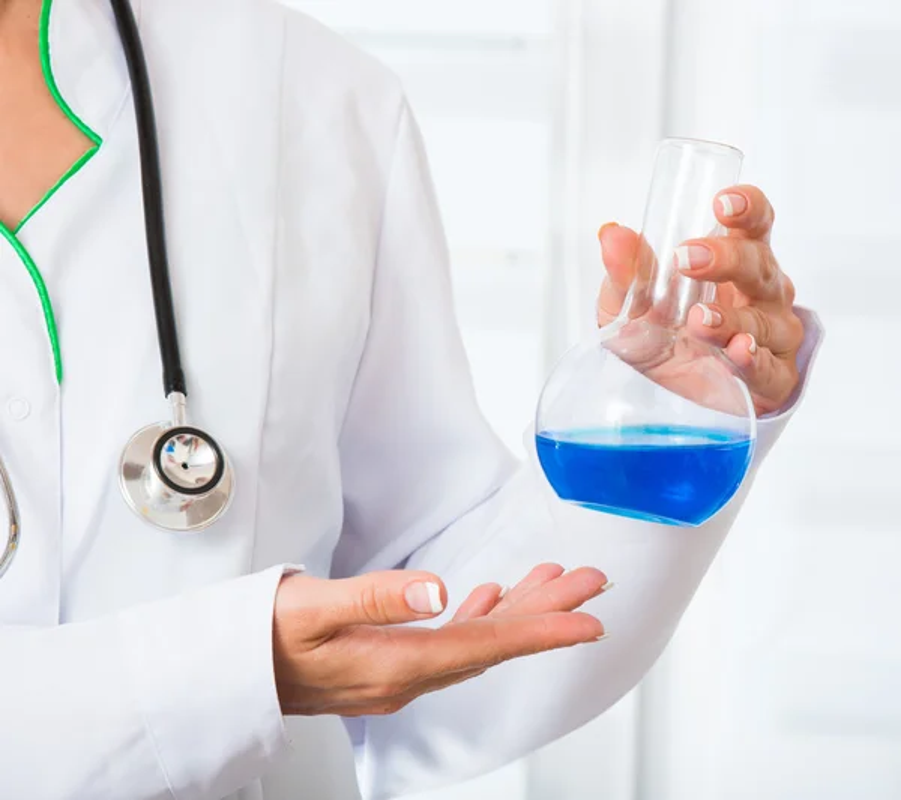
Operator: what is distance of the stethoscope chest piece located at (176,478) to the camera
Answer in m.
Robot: roughly 0.722 meters
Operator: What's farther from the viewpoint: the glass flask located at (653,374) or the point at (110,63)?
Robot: the point at (110,63)
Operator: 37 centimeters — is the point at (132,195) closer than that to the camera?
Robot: no
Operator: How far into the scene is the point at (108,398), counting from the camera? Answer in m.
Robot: roughly 0.738 meters
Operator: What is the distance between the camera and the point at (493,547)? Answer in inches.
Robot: roughly 31.8 inches
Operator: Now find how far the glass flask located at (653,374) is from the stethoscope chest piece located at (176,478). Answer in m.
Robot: roughly 0.195 meters
